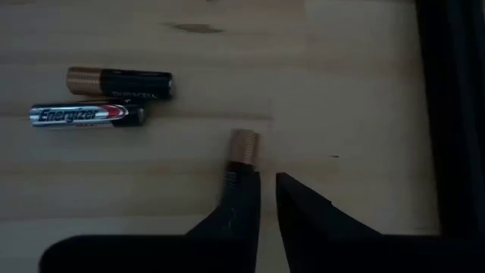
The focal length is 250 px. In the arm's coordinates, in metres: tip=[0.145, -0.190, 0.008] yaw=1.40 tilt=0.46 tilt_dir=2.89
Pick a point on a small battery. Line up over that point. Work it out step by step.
Small battery: at (114, 113)
Spot straight below the gripper: (261, 177)
Gap right in the picture: about -0.073 m
Gap up in the picture: about 0.030 m
Picture right, in the arm's axes = (cos(yaw), sin(yaw)) = (cos(1.40), sin(1.40)) = (0.170, 0.985)
Picture up, in the arm's axes = (-sin(yaw), cos(yaw)) = (-0.985, 0.170)
Move = gap right * picture right + gap up * picture up = -0.073 * (0.170, 0.985) + 0.030 * (-0.985, 0.170) = (-0.042, -0.067) m
New position = tip + move = (0.145, -0.190) + (-0.042, -0.067) = (0.103, -0.257) m
Distance to move = sqrt((-0.042)^2 + (-0.067)^2) = 0.079 m
Lined up before moving (within 0.02 m)? 0.079 >= 0.02, so no
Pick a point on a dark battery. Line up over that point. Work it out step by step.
Dark battery: at (92, 82)
Spot straight below the gripper: (261, 177)
Gap right in the picture: about -0.085 m
Gap up in the picture: about 0.046 m
Picture right, in the arm's axes = (cos(yaw), sin(yaw)) = (cos(1.40), sin(1.40)) = (0.170, 0.985)
Picture up, in the arm's axes = (-sin(yaw), cos(yaw)) = (-0.985, 0.170)
Move = gap right * picture right + gap up * picture up = -0.085 * (0.170, 0.985) + 0.046 * (-0.985, 0.170) = (-0.060, -0.076) m
New position = tip + move = (0.145, -0.190) + (-0.060, -0.076) = (0.085, -0.266) m
Distance to move = sqrt((-0.060)^2 + (-0.076)^2) = 0.097 m
Lined up before moving (within 0.02 m)? 0.097 >= 0.02, so no
